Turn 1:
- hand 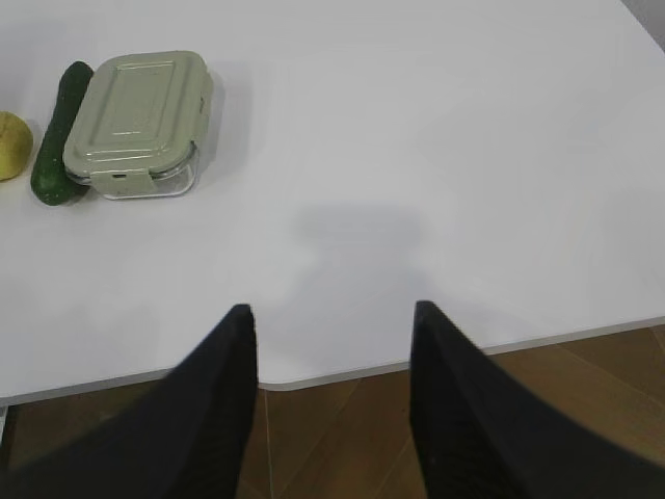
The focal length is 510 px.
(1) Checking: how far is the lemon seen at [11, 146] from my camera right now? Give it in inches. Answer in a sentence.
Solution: The camera depth at the lemon seen at [11, 146] is 17.7 in.
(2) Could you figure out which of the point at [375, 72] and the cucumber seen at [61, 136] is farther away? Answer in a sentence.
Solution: Between the point at [375, 72] and the cucumber seen at [61, 136], the object deeper in the scene is the point at [375, 72].
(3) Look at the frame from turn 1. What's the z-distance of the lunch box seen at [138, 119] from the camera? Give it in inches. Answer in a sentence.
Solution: The lunch box seen at [138, 119] has a depth from the camera of 16.1 in.
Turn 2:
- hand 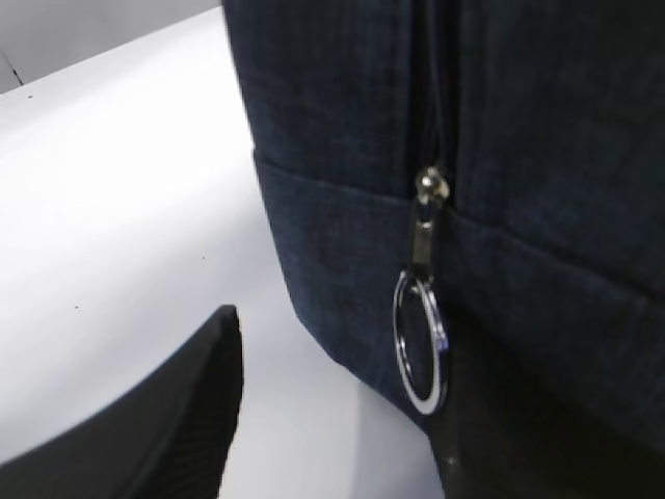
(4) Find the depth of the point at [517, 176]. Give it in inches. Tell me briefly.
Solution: The point at [517, 176] sits 3.2 in from the camera.
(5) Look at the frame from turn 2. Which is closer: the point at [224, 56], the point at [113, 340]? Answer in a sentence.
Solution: Between the point at [224, 56] and the point at [113, 340], the one more in the foreground is the point at [113, 340].
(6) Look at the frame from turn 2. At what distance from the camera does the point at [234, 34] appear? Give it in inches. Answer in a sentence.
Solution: The camera is separated from the point at [234, 34] by 4.1 in.
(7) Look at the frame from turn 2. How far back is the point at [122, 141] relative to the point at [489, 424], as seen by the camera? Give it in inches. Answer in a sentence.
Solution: The extra depth of the point at [122, 141] over the point at [489, 424] is 12.6 in.
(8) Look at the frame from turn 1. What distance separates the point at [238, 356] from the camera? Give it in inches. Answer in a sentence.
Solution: Along the camera's viewing axis, the point at [238, 356] is 3.9 in out.
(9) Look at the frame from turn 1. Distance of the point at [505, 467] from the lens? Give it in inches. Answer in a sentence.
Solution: From the lens, the point at [505, 467] is about 2.4 in away.
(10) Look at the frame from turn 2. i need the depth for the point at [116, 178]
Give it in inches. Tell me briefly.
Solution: The camera depth at the point at [116, 178] is 13.9 in.
